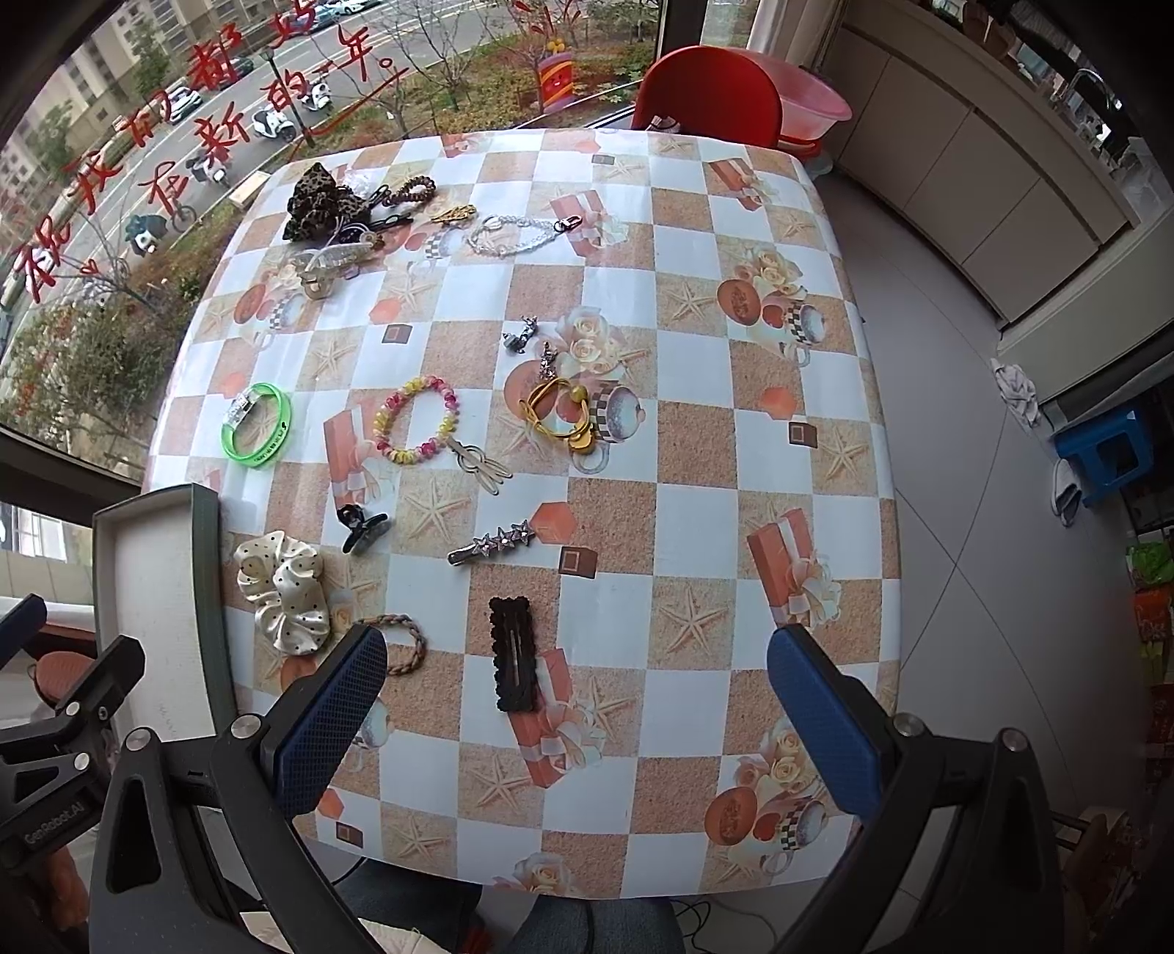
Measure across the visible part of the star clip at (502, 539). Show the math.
Actual span ≈ 6.4 cm
Opposite edges: (447, 556), (533, 530)
Span in the image = sqrt((533 - 447)^2 + (556 - 530)^2) = 90 px
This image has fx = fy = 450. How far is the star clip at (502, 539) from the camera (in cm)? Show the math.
Depth = focal length * actual span / span in the image = 450 * 6.4 / 90 = 32.0 cm
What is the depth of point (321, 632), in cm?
29.0
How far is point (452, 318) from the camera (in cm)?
35.7
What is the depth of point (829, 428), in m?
0.328
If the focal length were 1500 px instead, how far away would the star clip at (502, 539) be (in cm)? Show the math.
Depth = focal length * actual span / span in the image = 1500 * 6.4 / 90 = 106.7 cm
